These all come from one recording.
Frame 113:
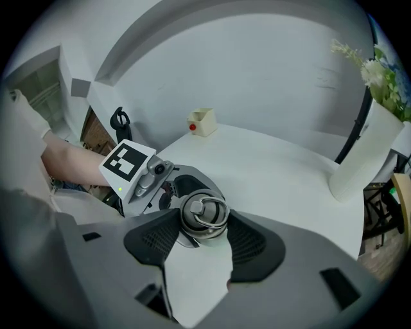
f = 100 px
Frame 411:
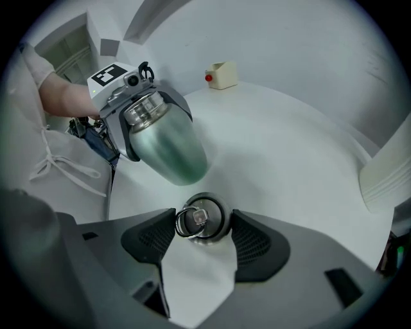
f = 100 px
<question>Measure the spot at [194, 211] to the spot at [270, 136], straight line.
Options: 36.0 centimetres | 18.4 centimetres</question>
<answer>18.4 centimetres</answer>
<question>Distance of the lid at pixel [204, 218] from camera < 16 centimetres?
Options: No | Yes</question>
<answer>Yes</answer>
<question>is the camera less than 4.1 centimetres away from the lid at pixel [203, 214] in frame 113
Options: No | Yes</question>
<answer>No</answer>
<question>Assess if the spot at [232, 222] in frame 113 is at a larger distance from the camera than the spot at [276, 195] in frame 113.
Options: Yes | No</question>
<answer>No</answer>
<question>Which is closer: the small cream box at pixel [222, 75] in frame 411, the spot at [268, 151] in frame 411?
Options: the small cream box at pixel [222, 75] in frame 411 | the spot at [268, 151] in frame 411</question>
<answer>the spot at [268, 151] in frame 411</answer>
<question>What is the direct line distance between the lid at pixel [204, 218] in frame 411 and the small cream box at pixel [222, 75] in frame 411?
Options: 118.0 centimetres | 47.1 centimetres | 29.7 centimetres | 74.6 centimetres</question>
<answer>47.1 centimetres</answer>
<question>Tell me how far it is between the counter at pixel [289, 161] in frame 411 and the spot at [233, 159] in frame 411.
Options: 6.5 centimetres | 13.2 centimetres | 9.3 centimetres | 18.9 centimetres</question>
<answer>9.3 centimetres</answer>
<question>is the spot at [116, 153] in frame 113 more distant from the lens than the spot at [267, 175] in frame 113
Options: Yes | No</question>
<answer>No</answer>
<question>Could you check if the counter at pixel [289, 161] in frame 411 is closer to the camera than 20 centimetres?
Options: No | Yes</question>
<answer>Yes</answer>
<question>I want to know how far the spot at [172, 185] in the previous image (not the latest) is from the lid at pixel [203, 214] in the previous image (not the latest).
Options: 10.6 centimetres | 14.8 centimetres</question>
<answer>10.6 centimetres</answer>
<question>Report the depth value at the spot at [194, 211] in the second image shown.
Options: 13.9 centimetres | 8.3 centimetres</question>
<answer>8.3 centimetres</answer>
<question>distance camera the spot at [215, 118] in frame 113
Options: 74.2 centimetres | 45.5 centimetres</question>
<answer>45.5 centimetres</answer>
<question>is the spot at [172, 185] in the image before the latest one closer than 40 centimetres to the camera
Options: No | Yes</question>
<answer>Yes</answer>
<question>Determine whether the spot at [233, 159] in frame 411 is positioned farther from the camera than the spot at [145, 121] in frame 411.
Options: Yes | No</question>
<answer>Yes</answer>
